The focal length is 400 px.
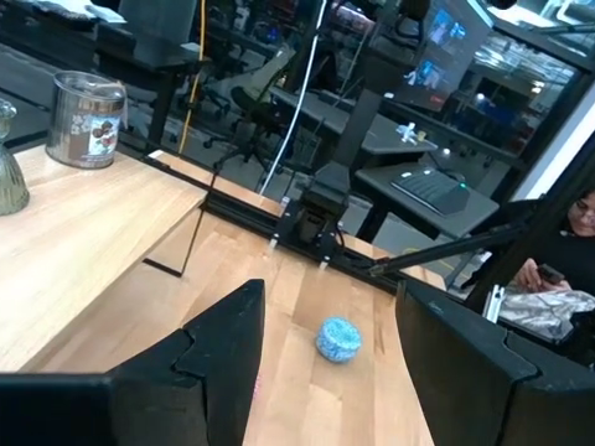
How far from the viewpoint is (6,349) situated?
0.253 m

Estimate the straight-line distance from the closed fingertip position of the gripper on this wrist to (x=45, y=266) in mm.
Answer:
305

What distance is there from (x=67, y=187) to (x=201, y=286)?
242 mm

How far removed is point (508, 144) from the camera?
3.631 m

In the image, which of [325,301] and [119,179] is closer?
[119,179]

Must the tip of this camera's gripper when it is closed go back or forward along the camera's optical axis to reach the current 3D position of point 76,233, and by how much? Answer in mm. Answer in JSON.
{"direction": "forward", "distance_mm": 263}

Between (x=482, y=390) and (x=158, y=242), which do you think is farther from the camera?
(x=158, y=242)

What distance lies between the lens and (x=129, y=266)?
364 millimetres

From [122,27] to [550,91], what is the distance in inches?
133.27

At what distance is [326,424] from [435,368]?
0.451 metres

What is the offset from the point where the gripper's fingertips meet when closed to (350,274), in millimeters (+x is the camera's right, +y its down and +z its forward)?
(96, 82, 692)

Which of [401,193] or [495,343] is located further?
[401,193]

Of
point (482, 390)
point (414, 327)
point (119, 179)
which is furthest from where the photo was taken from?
point (119, 179)

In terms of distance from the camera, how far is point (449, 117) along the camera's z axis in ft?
11.875

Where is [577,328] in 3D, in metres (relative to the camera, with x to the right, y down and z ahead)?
(0.561, 0.213, 0.803)

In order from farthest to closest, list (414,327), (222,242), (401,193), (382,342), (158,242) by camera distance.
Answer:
(401,193) → (222,242) → (382,342) → (158,242) → (414,327)

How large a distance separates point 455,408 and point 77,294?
315 mm

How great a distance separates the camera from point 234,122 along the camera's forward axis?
11.487 feet

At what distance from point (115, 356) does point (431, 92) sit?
1.381 meters

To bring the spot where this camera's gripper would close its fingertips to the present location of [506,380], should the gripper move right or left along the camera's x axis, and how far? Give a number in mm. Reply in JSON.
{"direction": "right", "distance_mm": 23}

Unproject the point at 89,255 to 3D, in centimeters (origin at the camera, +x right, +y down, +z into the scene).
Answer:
(-18.6, 3.0, 35.5)

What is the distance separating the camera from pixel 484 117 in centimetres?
358.9

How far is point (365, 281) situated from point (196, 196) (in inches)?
16.28

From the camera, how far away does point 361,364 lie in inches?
23.44

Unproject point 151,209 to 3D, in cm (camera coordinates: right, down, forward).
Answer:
(-16.7, -1.5, 45.8)

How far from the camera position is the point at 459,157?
3669 millimetres

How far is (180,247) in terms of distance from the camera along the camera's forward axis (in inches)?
26.01
